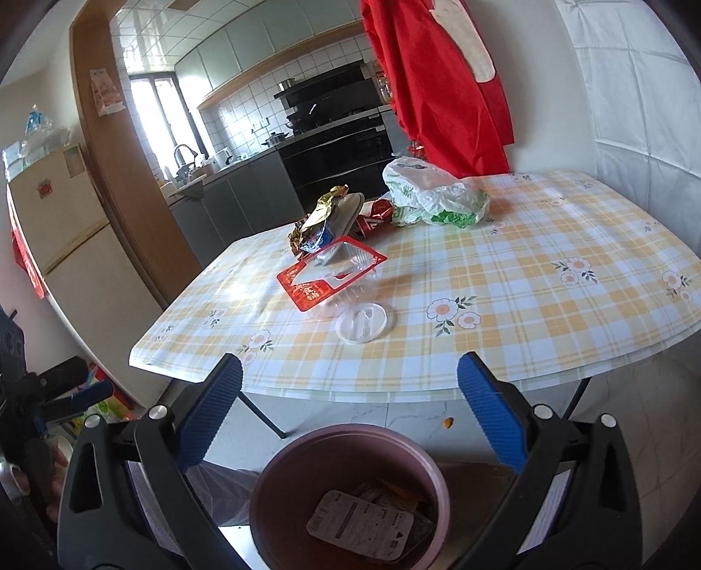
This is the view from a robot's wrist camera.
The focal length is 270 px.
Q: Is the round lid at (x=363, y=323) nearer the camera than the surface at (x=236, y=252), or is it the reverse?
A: The round lid at (x=363, y=323).
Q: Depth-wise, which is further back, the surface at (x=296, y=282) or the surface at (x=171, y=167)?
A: The surface at (x=171, y=167).
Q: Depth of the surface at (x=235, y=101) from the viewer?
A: About 7.4 feet.
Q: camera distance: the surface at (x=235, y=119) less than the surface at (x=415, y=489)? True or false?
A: False.
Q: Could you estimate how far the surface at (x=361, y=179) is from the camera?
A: About 6.9 feet.
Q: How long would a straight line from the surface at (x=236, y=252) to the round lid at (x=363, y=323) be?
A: About 2.1 feet.
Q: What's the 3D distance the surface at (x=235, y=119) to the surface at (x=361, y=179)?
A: About 5.6 feet.
